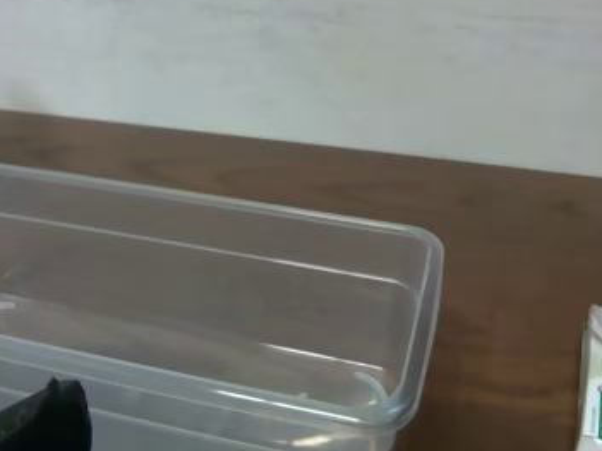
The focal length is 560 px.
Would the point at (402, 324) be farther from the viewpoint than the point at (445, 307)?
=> No
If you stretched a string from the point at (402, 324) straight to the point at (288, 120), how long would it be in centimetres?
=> 37.7 centimeters
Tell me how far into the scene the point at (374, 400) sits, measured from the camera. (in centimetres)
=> 31.7 centimeters
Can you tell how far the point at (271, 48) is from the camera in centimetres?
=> 60.3 centimeters
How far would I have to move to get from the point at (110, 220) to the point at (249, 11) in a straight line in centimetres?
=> 33.2 centimeters
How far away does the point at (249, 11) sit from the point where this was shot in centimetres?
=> 58.8 centimeters
